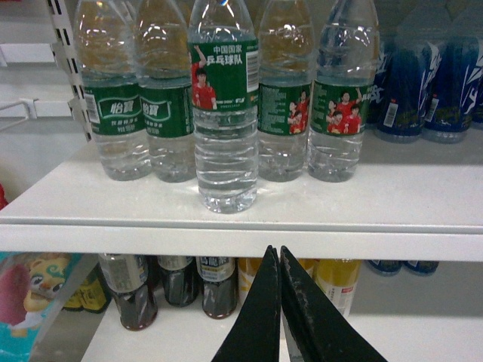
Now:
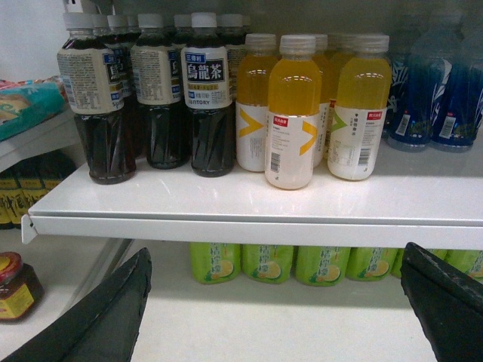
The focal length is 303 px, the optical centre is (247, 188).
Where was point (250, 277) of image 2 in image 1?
out of view
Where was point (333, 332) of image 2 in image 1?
out of view
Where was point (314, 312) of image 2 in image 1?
out of view
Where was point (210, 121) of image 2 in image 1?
[217, 289]
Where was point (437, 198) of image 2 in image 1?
[396, 348]
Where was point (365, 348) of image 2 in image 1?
out of view
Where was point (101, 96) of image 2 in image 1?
[133, 281]
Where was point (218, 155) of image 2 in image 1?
[224, 307]
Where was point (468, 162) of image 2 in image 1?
[428, 292]
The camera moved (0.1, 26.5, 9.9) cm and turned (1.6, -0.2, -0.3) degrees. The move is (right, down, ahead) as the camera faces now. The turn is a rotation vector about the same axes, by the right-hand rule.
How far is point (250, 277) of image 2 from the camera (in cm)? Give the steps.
Same point in image 1: out of view, so can't triangulate
Depth by eye ≈ 59.0 cm
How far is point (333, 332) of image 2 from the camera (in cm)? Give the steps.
Same point in image 1: out of view, so can't triangulate
Depth by eye ≈ 49.8 cm
